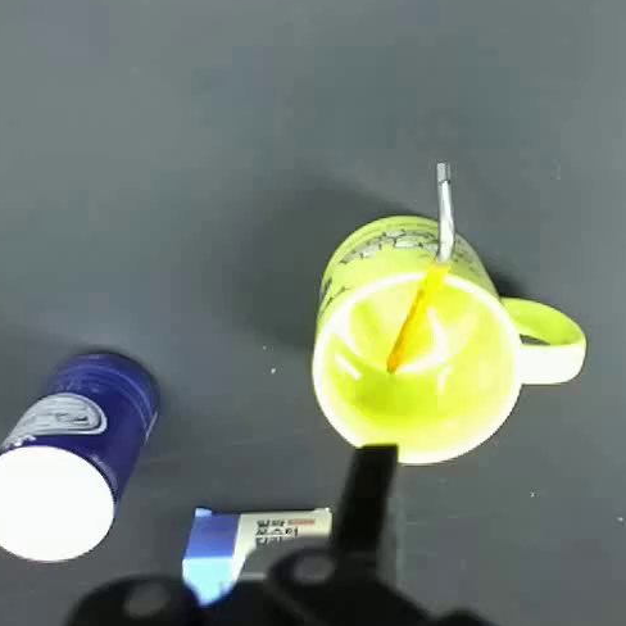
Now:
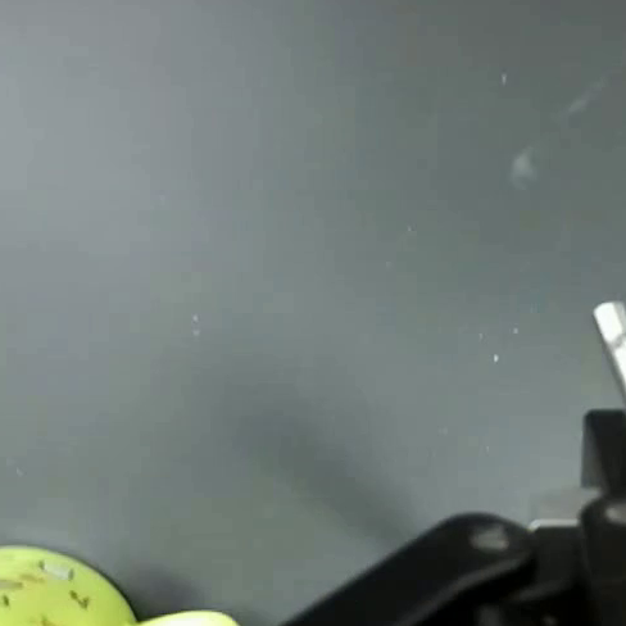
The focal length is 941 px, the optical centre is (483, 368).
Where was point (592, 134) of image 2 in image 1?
out of view
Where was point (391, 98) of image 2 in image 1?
out of view
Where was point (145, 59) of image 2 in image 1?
out of view
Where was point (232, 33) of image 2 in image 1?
out of view
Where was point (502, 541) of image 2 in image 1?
on the gripper
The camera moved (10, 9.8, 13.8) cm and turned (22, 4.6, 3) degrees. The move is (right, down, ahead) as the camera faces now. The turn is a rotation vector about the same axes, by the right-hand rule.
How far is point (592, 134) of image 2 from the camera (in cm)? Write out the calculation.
Match in image 1: out of view, so can't triangulate
Depth by eye ≈ 35.9 cm
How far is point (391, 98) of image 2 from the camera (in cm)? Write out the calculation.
Match in image 1: out of view, so can't triangulate
Depth by eye ≈ 34.2 cm
